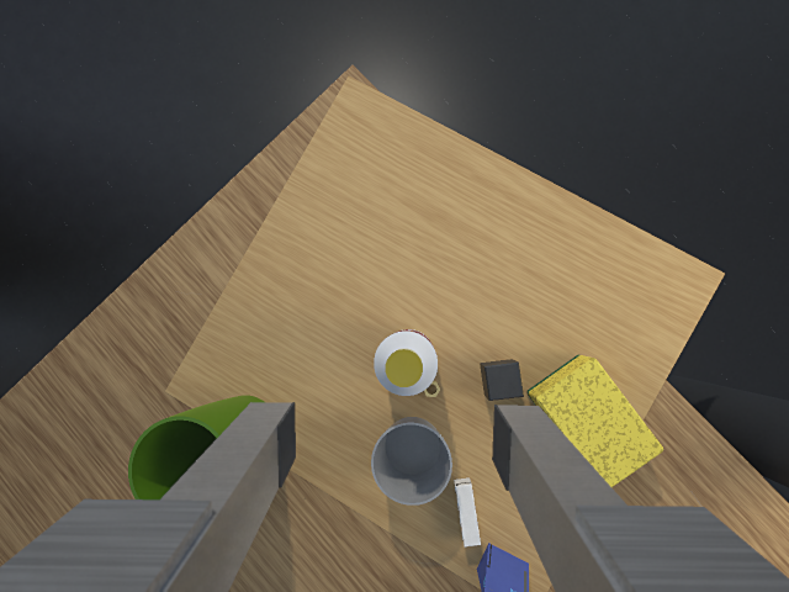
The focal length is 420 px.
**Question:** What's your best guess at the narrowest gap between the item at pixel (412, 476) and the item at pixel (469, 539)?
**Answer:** 2 cm

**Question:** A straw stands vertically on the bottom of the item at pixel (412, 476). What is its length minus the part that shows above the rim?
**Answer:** 5 cm

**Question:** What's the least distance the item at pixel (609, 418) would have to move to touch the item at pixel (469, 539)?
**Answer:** 10 cm

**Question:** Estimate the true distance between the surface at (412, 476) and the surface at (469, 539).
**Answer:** 8 cm

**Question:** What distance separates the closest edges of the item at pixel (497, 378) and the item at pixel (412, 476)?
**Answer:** 6 cm

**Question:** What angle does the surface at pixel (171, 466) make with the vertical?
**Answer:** 2°

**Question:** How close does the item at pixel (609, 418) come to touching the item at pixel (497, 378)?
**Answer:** 1 cm

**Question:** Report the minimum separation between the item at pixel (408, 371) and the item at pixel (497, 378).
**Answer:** 5 cm

